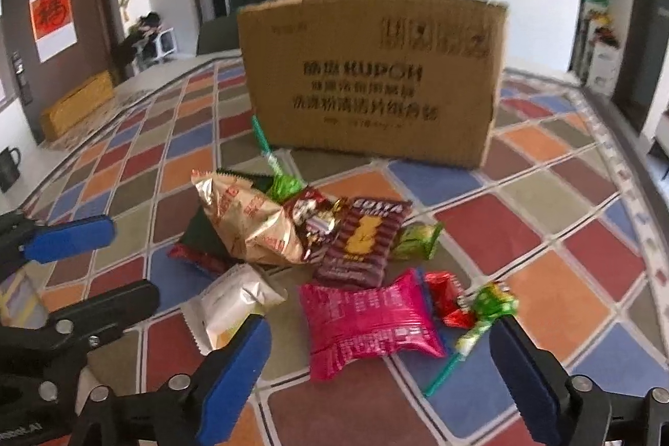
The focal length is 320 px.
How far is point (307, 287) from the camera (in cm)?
17.4
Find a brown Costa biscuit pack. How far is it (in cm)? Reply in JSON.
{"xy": [354, 262], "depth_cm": 19.6}
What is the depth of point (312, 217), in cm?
22.0
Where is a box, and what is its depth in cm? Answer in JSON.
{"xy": [385, 72], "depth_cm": 22.9}
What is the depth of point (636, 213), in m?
0.240
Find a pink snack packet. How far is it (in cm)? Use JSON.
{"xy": [382, 320], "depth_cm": 15.1}
